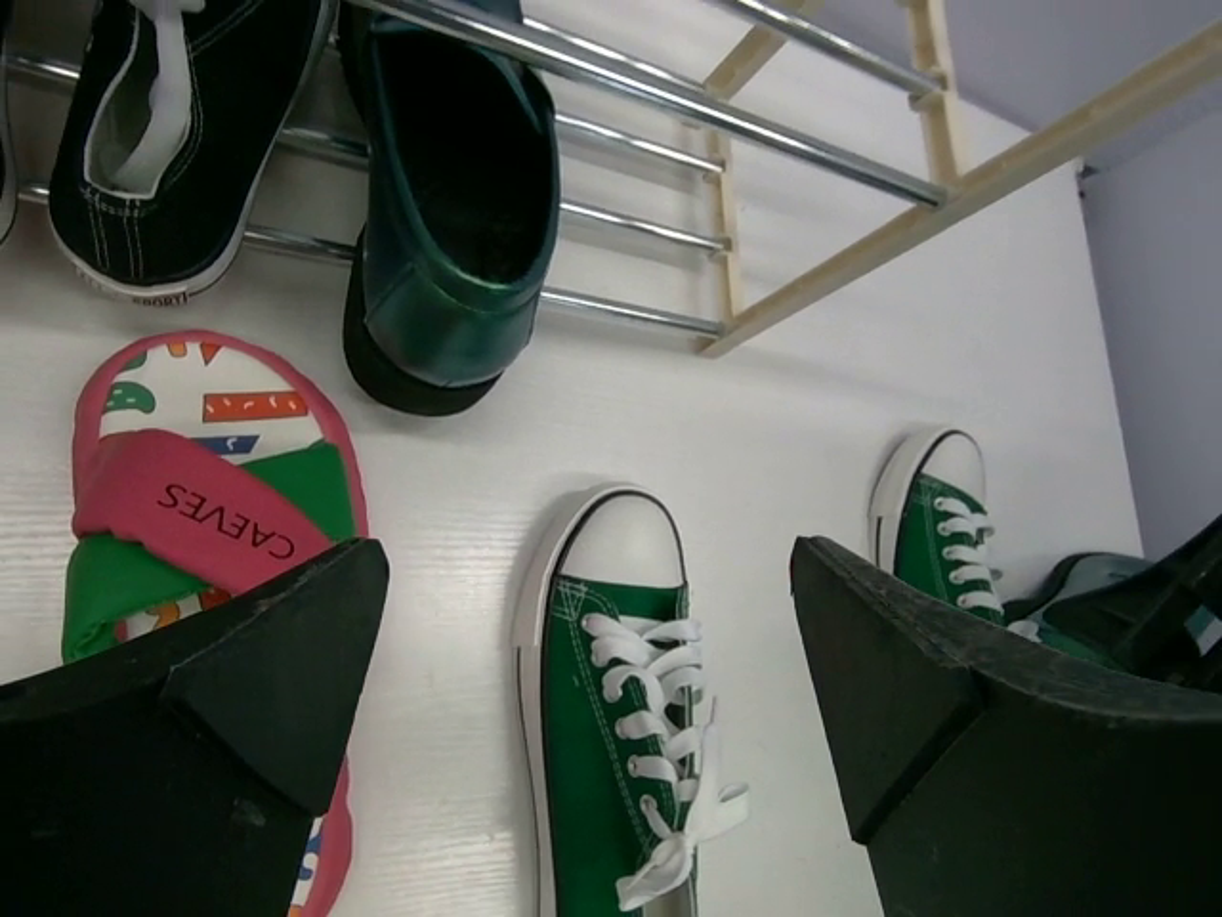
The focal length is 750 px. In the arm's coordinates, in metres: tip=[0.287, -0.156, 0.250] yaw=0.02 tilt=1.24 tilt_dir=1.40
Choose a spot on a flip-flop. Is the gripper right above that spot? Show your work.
Flip-flop: at (214, 463)
Spot straight below the gripper: (356, 636)
Offset right in the image ≈ -0.070 m
Offset up in the image ≈ 0.052 m
Image right, in the arm's axes = (cos(yaw), sin(yaw)) = (cos(0.02), sin(0.02)) = (1.000, 0.020)
Image up, in the arm's axes = (-sin(yaw), cos(yaw)) = (-0.020, 1.000)
Move = offset right × image right + offset up × image up = -0.070 × (1.000, 0.020) + 0.052 × (-0.020, 1.000) = (-0.071, 0.051) m
Target = tip + move = (0.287, -0.156) + (-0.071, 0.051) = (0.216, -0.105) m
Distance to move = √((-0.071)² + 0.051²) = 0.087 m
Lined up (within 0.02 m)? 0.087 ≥ 0.02, so no
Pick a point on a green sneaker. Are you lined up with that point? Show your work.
Green sneaker: at (930, 526)
Spot straight below the gripper: (356, 636)
Offset right in the image ≈ 0.350 m
Offset up in the image ≈ 0.079 m
Image right, in the arm's axes = (cos(yaw), sin(yaw)) = (cos(0.02), sin(0.02)) = (1.000, 0.020)
Image up, in the arm's axes = (-sin(yaw), cos(yaw)) = (-0.020, 1.000)
Move = offset right × image right + offset up × image up = 0.350 × (1.000, 0.020) + 0.079 × (-0.020, 1.000) = (0.348, 0.086) m
Target = tip + move = (0.287, -0.156) + (0.348, 0.086) = (0.635, -0.070) m
Distance to move = √(0.348² + 0.086²) = 0.358 m
Lined up (within 0.02 m)? 0.358 ≥ 0.02, so no
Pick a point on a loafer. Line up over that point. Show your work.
Loafer: at (455, 247)
Spot straight below the gripper: (356, 636)
Offset right in the image ≈ -0.001 m
Offset up in the image ≈ 0.133 m
Image right, in the arm's axes = (cos(yaw), sin(yaw)) = (cos(0.02), sin(0.02)) = (1.000, 0.020)
Image up, in the arm's axes = (-sin(yaw), cos(yaw)) = (-0.020, 1.000)
Move = offset right × image right + offset up × image up = -0.001 × (1.000, 0.020) + 0.133 × (-0.020, 1.000) = (-0.004, 0.133) m
Target = tip + move = (0.287, -0.156) + (-0.004, 0.133) = (0.283, -0.023) m
Distance to move = √((-0.004)² + 0.133²) = 0.133 m
Already lined up (within 0.02 m)? 0.133 ≥ 0.02, so no
